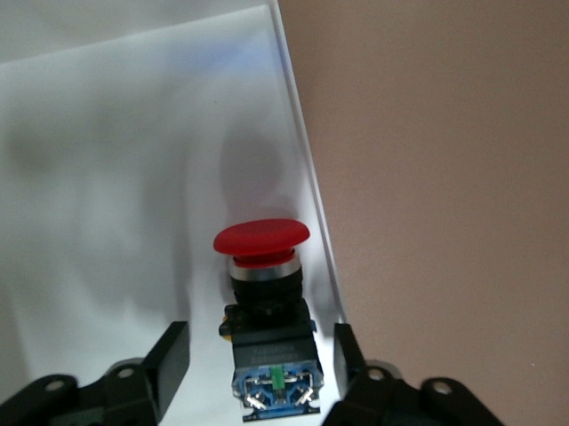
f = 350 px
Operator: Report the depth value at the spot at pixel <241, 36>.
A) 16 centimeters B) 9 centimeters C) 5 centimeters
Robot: A
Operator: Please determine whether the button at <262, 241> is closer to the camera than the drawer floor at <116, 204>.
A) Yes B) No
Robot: A
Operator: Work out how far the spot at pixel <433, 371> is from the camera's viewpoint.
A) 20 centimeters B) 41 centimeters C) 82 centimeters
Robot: A
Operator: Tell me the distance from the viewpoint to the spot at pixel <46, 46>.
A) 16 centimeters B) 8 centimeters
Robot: A
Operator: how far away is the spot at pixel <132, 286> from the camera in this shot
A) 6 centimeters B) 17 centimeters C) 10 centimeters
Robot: B
